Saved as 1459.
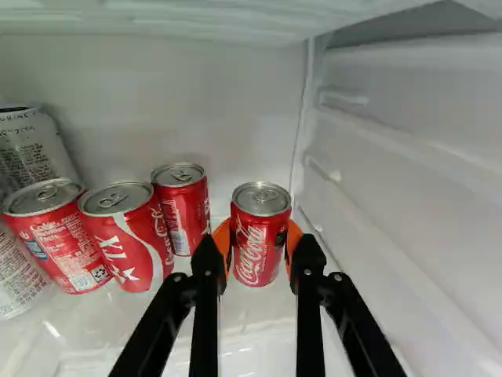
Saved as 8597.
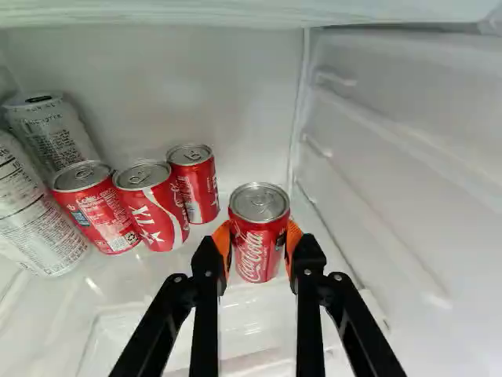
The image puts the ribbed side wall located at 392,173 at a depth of 16.5 centimetres.
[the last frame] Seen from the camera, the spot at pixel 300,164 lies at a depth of 34.3 centimetres.
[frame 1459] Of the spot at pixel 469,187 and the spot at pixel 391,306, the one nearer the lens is the spot at pixel 469,187.
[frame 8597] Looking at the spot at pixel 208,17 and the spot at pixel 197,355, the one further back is the spot at pixel 208,17.
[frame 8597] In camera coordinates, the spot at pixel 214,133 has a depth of 28.9 centimetres.
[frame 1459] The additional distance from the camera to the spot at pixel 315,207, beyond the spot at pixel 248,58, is 6.6 centimetres.
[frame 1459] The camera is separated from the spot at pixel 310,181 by 29.2 centimetres.
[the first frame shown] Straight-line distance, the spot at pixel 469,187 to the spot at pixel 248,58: 23.4 centimetres.
